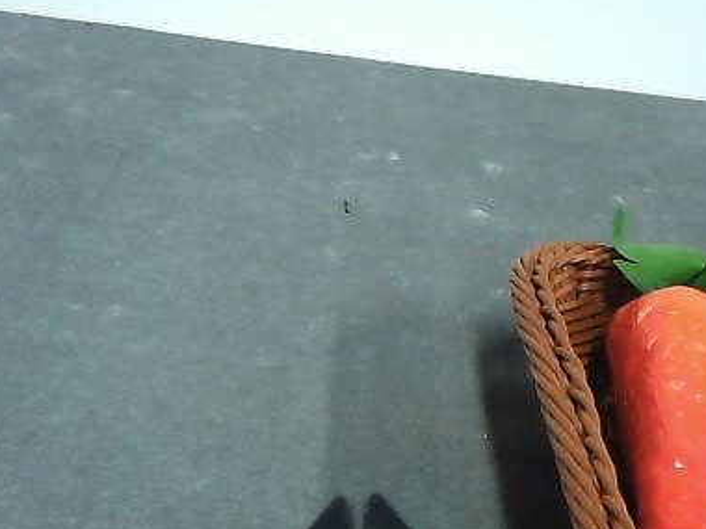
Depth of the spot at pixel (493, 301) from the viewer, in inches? Roughly 16.1 in.
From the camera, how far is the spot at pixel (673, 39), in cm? Looks like 71.9 cm.
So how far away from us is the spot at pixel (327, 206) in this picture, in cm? Close to 47.9 cm.
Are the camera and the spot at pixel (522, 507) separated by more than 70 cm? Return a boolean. False
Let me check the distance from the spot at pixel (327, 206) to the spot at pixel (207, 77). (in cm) roughly 21.2 cm
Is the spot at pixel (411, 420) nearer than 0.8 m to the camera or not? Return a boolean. True
